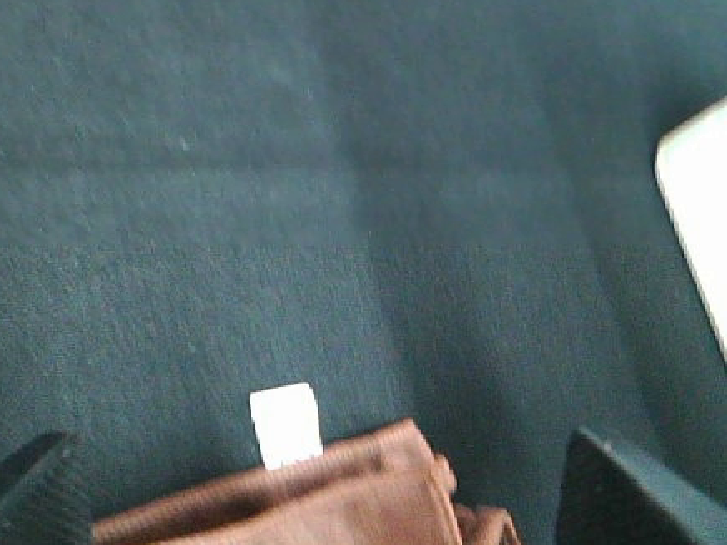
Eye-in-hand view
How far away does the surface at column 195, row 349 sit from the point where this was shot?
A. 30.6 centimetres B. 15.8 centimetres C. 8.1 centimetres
A. 30.6 centimetres
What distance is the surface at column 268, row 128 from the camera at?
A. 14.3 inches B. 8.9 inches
A. 14.3 inches
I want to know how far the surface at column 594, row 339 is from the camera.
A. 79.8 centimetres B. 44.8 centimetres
B. 44.8 centimetres
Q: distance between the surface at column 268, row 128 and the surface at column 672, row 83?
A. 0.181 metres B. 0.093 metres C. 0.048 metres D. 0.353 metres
D. 0.353 metres
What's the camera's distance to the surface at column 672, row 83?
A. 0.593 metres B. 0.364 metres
A. 0.593 metres
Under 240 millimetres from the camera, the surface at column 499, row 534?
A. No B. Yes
A. No
